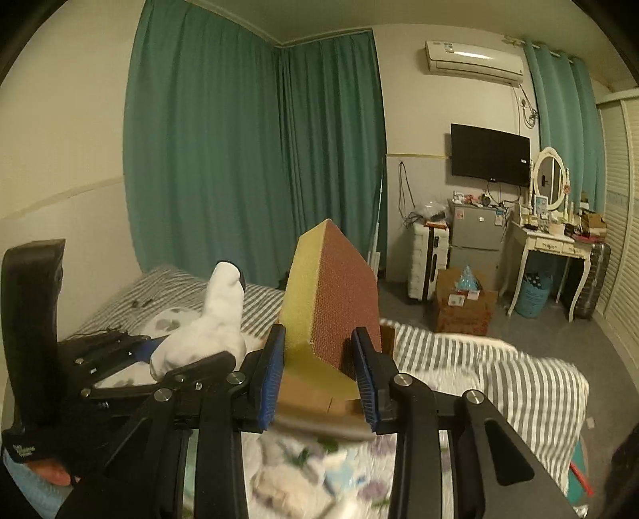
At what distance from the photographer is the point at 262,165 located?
6.051 feet

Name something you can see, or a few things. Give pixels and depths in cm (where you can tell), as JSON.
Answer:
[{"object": "dressing table", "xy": [555, 244]}, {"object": "sponge", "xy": [329, 306], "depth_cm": 12.1}, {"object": "floor box", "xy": [463, 304], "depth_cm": 135.0}]

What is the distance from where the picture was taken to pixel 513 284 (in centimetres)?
160.2

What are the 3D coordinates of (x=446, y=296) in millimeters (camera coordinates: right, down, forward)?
(809, 177, 1408)

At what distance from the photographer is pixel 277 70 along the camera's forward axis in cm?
179.5

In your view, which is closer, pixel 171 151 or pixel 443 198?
pixel 171 151

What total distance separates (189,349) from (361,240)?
2.22 m

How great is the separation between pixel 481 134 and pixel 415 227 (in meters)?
1.00

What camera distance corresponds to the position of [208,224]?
1.41 meters

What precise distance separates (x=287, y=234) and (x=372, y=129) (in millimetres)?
1259

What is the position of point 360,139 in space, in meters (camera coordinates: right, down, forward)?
(0.362, -1.140, 1.944)

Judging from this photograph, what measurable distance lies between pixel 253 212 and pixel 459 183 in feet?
5.50

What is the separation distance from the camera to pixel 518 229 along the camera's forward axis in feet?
4.65

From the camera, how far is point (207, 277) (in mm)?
1443

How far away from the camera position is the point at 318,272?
0.421 ft

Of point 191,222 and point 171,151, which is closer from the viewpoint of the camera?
point 171,151

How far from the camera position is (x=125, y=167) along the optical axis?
80.6 cm

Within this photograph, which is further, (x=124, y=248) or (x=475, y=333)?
(x=475, y=333)
